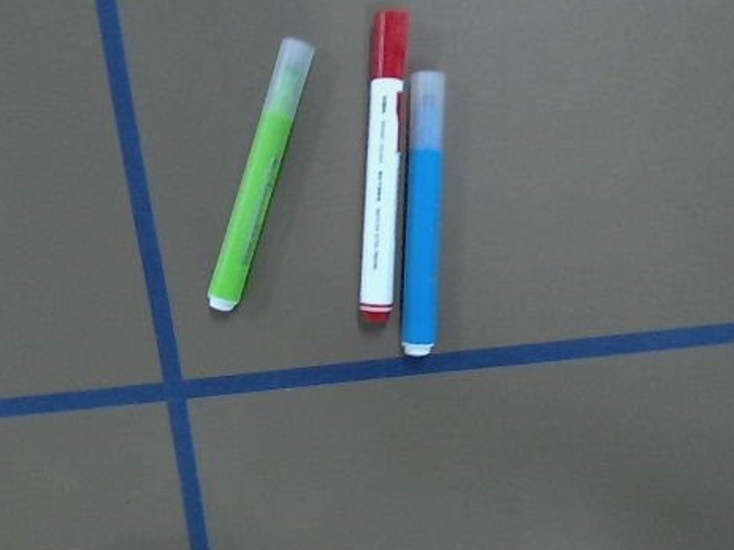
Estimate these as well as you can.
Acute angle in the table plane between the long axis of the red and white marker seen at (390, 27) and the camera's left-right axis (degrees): 87
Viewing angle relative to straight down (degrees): 3
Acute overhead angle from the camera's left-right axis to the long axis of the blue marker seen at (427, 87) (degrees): 88
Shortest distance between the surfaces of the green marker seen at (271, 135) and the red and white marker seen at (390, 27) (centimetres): 2.9
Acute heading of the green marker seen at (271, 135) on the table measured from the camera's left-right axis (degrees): 73
